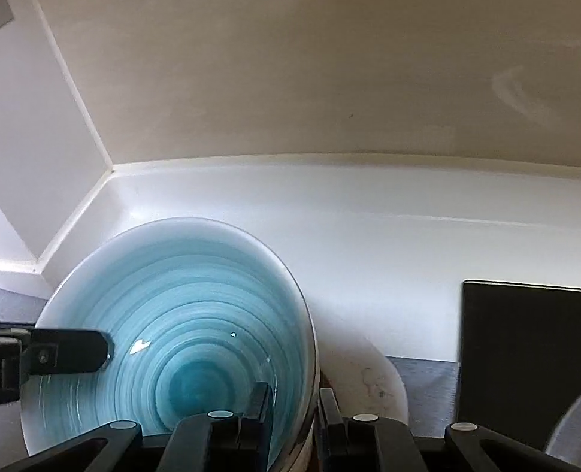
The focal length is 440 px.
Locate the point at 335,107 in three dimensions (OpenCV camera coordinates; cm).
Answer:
(3.7, -10.7, 36.1)

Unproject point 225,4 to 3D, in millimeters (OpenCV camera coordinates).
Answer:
(-50, -183, 316)

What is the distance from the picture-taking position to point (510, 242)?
1.155ft

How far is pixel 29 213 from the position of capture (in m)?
0.36

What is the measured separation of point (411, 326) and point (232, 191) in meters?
0.22

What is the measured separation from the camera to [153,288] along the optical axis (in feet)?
0.55

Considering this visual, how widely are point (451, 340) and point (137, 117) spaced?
0.35 metres

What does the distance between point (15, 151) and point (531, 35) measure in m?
0.43

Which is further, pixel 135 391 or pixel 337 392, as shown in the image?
pixel 337 392

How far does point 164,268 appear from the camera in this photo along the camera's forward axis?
6.56 inches

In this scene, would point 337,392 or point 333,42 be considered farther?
point 333,42

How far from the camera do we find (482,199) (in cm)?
36.3

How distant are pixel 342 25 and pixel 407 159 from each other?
12.8 centimetres

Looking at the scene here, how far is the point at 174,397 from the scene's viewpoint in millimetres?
168

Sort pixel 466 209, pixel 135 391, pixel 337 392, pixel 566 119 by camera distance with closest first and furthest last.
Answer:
1. pixel 135 391
2. pixel 337 392
3. pixel 566 119
4. pixel 466 209

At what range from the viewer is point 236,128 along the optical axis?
0.40 m

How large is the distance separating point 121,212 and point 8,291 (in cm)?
15.6

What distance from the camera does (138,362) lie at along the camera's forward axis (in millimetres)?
170

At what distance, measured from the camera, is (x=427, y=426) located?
9.64 inches

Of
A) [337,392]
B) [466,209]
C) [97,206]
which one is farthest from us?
[97,206]

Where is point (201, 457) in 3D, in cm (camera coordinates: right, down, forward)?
(-1.6, 4.0, 7.3)

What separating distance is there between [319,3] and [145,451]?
313 mm

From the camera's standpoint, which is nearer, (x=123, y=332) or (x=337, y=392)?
(x=123, y=332)
